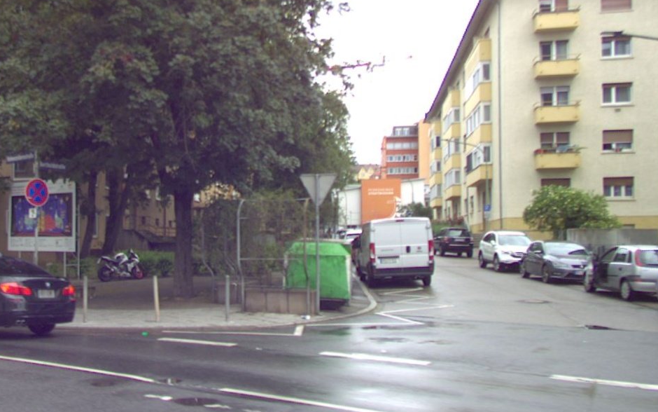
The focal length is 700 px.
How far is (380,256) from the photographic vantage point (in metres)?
23.4

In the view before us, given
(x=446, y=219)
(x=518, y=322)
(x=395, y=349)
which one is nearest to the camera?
(x=518, y=322)

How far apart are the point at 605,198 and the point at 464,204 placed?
88.3 feet

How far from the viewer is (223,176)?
58.1 ft

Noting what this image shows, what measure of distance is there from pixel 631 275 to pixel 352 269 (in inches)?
314

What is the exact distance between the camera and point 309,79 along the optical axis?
1701 cm

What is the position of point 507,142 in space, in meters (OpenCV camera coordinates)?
(11.42, -4.02, 49.87)

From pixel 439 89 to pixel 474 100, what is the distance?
24467mm

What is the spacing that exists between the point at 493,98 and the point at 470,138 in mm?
6027

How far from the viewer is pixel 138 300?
19.0m

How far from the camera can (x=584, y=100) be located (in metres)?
49.8

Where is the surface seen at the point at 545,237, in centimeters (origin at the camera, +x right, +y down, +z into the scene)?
(1368, 201, 4944)

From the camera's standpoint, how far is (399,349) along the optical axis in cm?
2314

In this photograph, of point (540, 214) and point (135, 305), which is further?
point (540, 214)

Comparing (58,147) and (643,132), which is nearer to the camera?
(58,147)

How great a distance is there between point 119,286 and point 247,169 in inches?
352

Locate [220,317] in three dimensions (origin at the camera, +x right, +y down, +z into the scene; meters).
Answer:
(-2.36, 2.35, 14.96)

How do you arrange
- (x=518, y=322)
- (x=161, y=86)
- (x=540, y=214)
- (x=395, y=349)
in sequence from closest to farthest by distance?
(x=518, y=322)
(x=161, y=86)
(x=395, y=349)
(x=540, y=214)

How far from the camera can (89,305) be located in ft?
36.6

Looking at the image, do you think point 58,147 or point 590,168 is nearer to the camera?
point 58,147

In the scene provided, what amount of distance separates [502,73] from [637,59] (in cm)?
790

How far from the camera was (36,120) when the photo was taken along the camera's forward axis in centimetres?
1363

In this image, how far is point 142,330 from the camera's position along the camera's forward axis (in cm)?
1290
